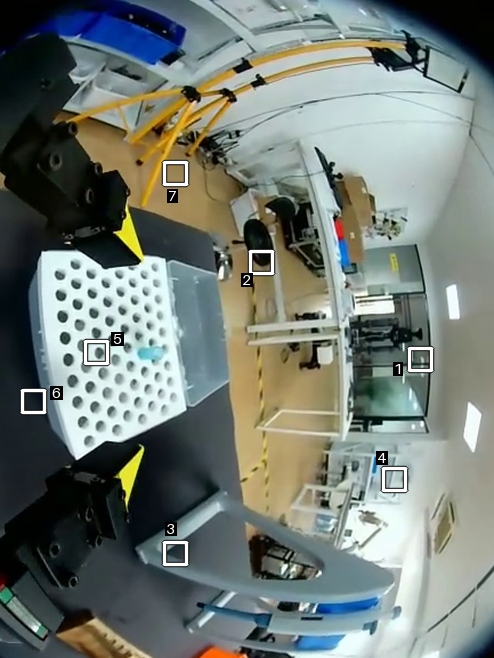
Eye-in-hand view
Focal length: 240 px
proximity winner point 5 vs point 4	point 5
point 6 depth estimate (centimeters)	12.8
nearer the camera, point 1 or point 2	point 2
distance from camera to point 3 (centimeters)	20.9
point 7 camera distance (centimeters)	133.1
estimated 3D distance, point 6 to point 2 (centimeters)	141.8
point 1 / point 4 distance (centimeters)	265.8
